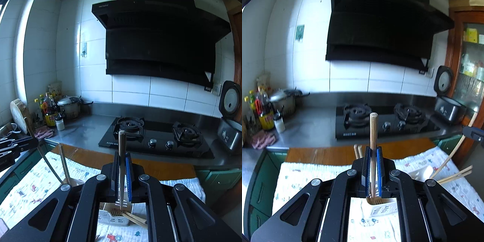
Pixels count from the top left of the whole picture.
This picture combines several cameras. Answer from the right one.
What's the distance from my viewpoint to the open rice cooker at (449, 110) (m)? The depth is 0.768 m.
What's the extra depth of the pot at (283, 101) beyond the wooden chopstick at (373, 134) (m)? The pot at (283, 101) is 0.552 m farther back.
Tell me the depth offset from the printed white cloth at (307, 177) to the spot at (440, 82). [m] Something like 0.510 m.
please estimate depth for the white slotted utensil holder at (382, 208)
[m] 0.206 m or so.
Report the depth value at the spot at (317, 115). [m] About 0.809 m.
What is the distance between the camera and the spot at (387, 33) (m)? I'd say 0.665 m.
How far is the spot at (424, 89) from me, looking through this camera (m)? About 1.069 m.
